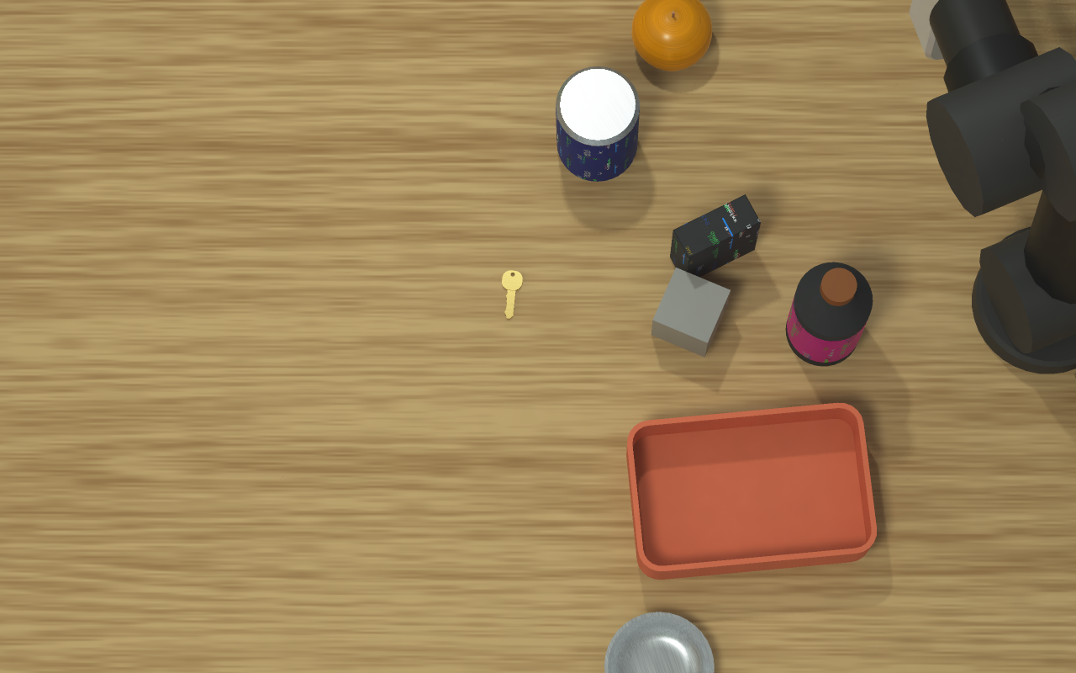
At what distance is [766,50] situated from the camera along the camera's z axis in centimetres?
235.2

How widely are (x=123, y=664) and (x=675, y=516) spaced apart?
50.1 cm

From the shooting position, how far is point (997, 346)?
7.388 feet

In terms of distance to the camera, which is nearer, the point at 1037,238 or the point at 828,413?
the point at 1037,238

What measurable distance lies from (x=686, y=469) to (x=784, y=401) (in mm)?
109

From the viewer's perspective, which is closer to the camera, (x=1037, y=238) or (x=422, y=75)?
(x=1037, y=238)

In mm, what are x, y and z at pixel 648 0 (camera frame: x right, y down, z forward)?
(101, -306, 2308)

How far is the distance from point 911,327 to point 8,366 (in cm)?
81.5

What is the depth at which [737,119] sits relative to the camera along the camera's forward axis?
7.662 feet

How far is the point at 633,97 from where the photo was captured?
2226 mm

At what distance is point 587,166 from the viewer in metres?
2.279

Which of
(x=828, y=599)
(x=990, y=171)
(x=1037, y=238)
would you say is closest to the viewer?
(x=990, y=171)

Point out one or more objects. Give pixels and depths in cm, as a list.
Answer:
- box (715, 237): 221.7 cm
- can (597, 123): 222.1 cm

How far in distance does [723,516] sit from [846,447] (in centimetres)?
12.7

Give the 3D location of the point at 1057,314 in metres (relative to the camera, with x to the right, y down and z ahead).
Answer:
(0.442, -0.019, 2.155)

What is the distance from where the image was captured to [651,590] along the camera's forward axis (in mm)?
2228

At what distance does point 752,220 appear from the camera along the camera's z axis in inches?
87.42

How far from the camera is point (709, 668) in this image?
2.191 m
